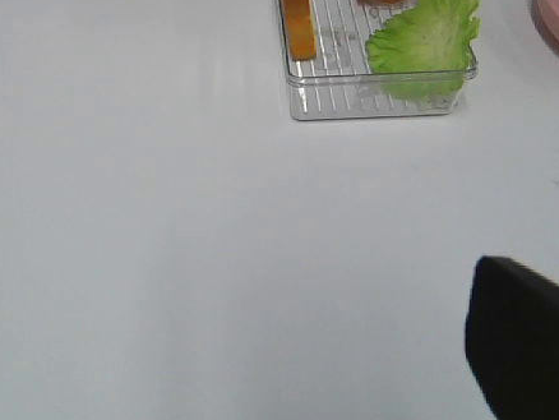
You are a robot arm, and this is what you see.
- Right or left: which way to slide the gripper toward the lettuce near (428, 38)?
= right
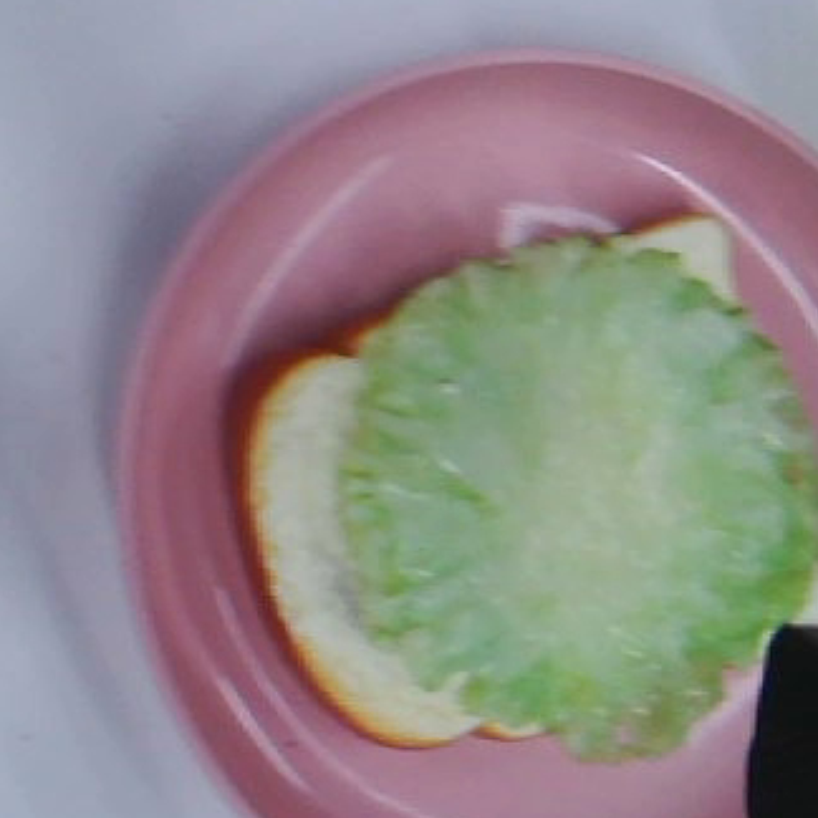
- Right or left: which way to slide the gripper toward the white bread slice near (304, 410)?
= right
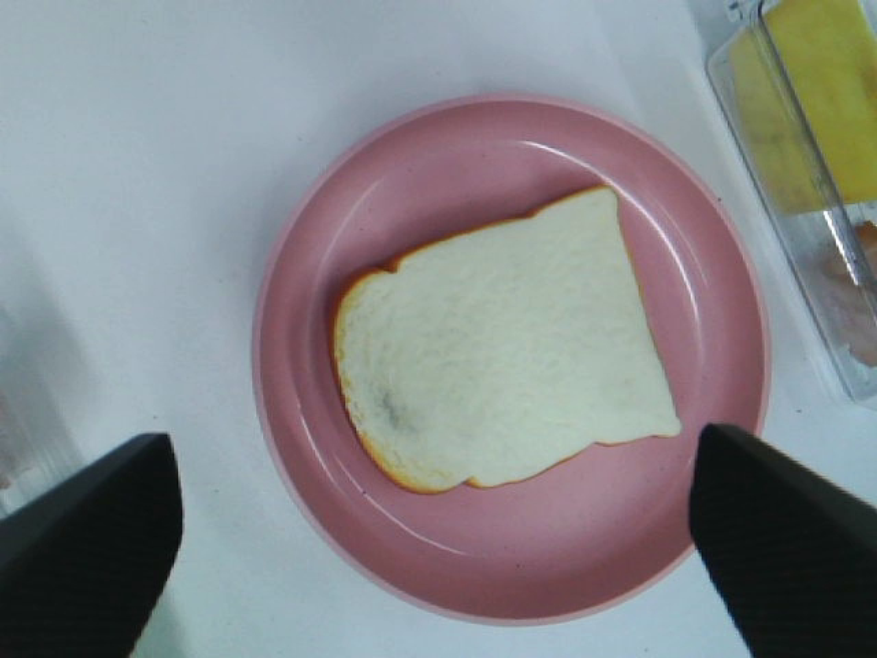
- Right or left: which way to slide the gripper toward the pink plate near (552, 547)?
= right
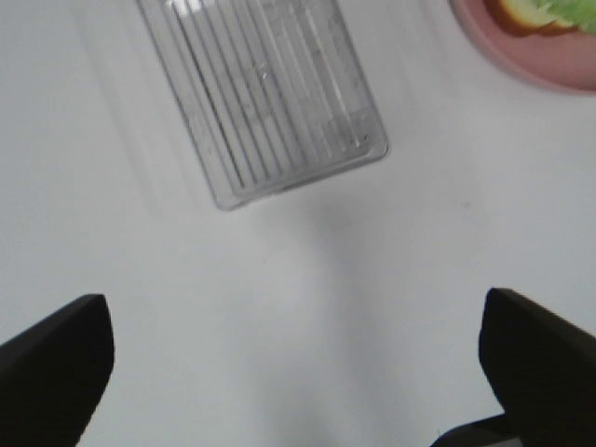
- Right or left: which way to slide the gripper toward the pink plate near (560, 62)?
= right
